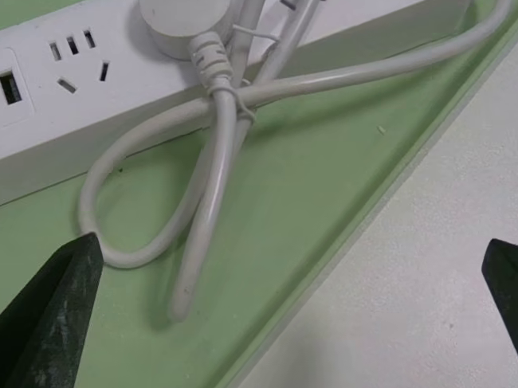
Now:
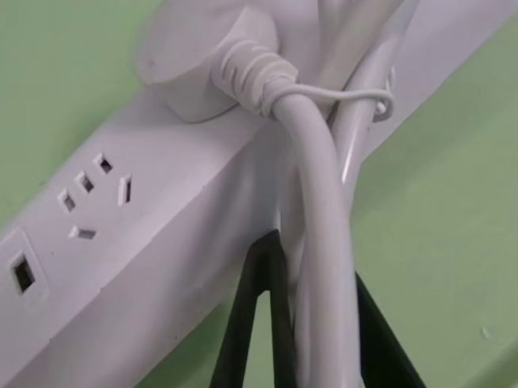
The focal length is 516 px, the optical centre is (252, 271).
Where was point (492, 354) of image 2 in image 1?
[390, 145]
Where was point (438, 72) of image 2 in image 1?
out of view
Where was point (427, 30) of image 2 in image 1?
out of view
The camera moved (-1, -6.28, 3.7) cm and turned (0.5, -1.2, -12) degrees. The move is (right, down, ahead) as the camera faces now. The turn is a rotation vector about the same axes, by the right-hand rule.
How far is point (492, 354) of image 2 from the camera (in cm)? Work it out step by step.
Match in image 1: (390, 145)
Lens distortion: small
Without the rotation = (390, 145) rotated by (-0.5, 1.2, 12) degrees = (424, 182)
Shift in y = 182 − 354 = -172 px
Pixels from centre = 182 − 271 = -89 px
Depth = (focal length × move down − pixels from centre × move ahead) ÷ shift = (516 × (-6.28) − (-89) × 3.7) ÷ (-172) = (-3240.48 − (-329.3)) ÷ (-172) = -2911.18 ÷ (-172) = 16.9 cm
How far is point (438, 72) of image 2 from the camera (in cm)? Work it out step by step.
Match in image 1: out of view, so can't triangulate
Depth ≈ 17.3 cm
